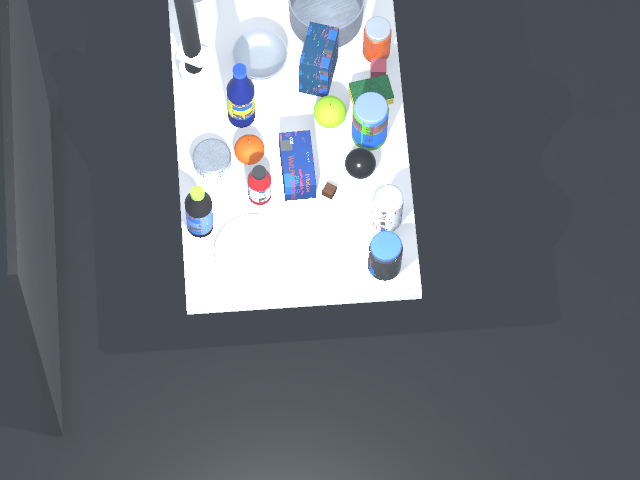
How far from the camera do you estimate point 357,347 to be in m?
6.088

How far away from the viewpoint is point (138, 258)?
6.172m

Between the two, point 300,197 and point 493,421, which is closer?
point 300,197

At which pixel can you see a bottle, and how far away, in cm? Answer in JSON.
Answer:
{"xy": [199, 212], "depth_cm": 523.0}

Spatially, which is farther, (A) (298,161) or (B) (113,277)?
(B) (113,277)

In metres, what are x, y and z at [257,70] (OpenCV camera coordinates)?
(-0.140, -0.379, 5.504)

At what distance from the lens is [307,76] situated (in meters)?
5.406

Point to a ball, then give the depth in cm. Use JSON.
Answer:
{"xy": [360, 163], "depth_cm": 535.3}

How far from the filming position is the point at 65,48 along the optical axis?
6.393 meters

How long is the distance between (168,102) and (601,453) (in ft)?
4.690

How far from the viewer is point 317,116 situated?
5414mm

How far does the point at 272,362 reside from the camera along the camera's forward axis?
6.071 meters

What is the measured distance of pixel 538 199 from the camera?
6246 millimetres

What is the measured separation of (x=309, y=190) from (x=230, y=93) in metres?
0.272

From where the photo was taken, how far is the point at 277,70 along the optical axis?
18.011ft

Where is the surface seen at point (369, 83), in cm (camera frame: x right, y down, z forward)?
(11.0, -34.8, 546.0)

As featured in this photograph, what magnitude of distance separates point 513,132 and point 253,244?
1.199 meters

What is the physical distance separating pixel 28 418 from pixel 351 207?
1.122 m

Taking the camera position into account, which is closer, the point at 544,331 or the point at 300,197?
the point at 300,197
